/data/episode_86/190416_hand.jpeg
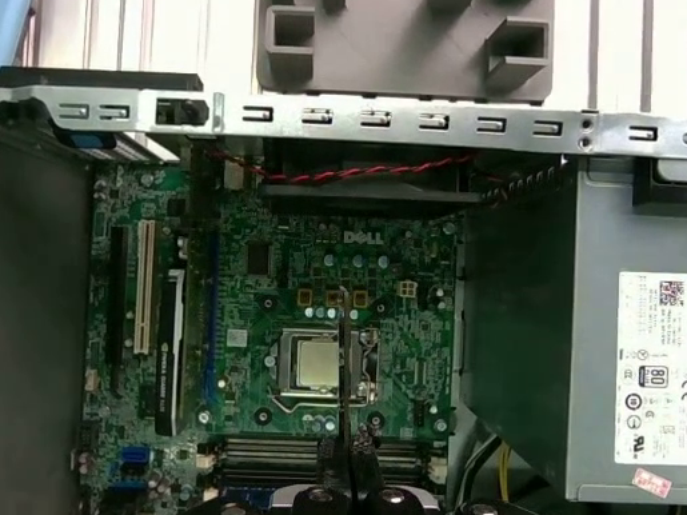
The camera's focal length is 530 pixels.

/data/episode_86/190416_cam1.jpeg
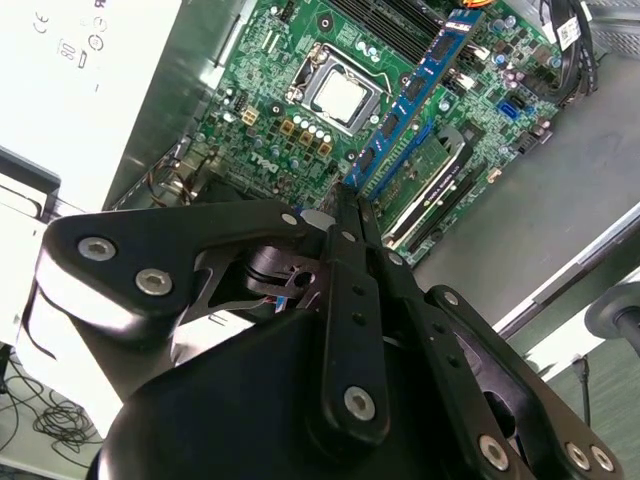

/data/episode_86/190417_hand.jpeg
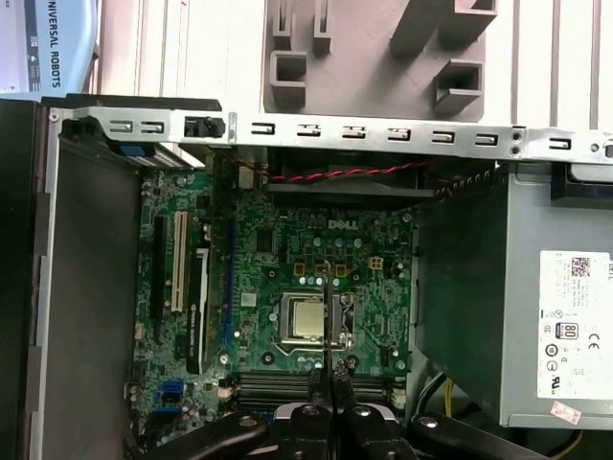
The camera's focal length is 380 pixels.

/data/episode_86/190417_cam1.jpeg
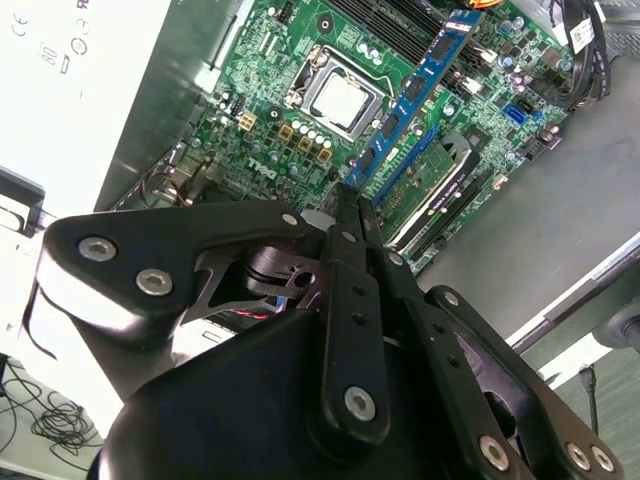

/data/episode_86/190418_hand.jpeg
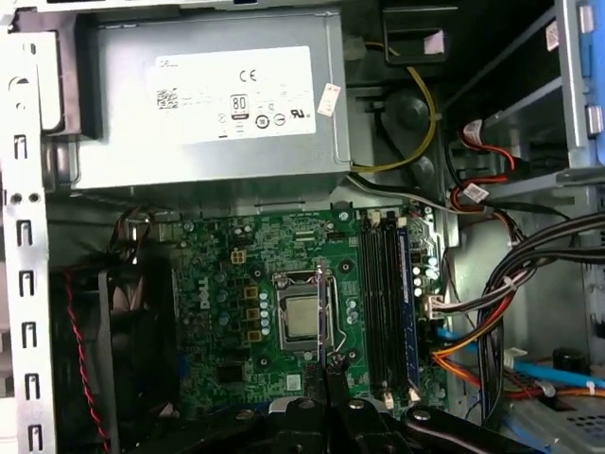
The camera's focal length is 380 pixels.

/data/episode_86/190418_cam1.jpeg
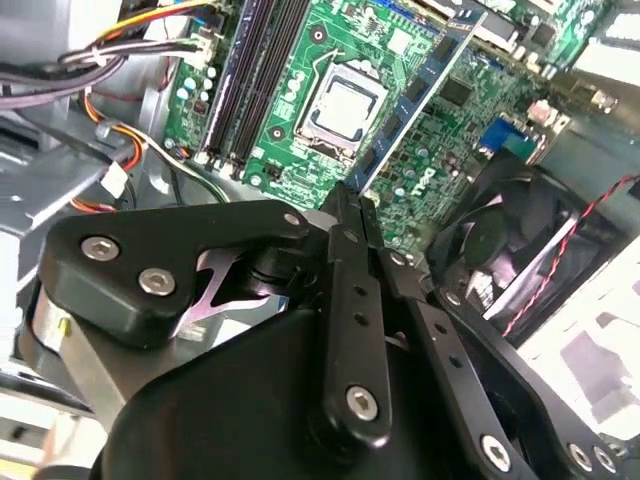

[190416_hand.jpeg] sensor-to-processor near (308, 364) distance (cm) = 34.6
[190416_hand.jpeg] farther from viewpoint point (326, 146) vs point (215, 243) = point (215, 243)
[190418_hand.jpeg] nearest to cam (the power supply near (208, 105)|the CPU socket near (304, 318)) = power supply
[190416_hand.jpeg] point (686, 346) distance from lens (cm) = 22.1
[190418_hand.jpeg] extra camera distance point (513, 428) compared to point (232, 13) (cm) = 7.5
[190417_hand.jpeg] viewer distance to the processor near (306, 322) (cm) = 33.2
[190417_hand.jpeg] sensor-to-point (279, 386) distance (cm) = 33.4
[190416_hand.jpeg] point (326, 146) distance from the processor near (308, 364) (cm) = 18.0
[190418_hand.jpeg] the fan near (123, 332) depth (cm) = 20.2
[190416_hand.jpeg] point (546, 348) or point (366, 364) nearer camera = point (546, 348)
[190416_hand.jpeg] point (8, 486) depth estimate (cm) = 23.6
